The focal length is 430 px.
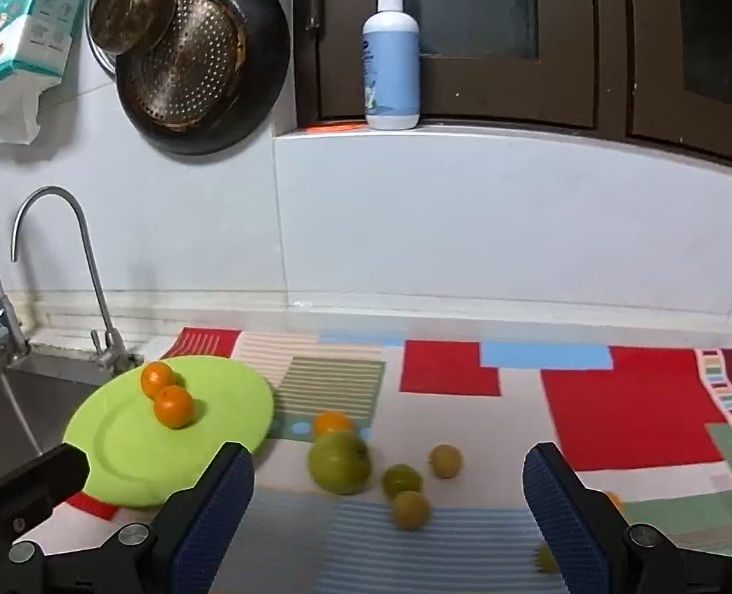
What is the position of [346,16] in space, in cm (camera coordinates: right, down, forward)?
(-2.8, -34.0, 43.9)

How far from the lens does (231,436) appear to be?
1.180 feet

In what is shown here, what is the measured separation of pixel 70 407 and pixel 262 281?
303mm

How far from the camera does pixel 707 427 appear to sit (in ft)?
1.06

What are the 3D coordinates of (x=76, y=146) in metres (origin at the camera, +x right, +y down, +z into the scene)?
(-0.414, -0.222, 0.485)

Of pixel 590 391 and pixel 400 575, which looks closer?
pixel 400 575

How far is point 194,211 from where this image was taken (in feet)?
1.64

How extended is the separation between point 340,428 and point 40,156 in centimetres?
60.9

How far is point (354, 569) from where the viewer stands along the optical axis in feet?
0.80

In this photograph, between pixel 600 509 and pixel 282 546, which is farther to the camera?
pixel 282 546

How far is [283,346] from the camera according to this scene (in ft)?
1.65

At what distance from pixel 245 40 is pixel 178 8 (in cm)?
9.6

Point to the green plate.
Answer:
(117, 442)

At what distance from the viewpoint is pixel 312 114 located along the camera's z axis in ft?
1.62

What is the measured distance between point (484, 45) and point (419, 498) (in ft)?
1.58

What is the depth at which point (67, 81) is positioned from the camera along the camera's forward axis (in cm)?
44.5

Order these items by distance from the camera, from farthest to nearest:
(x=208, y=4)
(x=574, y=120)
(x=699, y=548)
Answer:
1. (x=574, y=120)
2. (x=208, y=4)
3. (x=699, y=548)

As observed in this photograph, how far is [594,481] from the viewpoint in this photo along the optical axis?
0.961 ft

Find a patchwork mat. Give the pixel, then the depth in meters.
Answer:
(625, 407), 0.370 meters
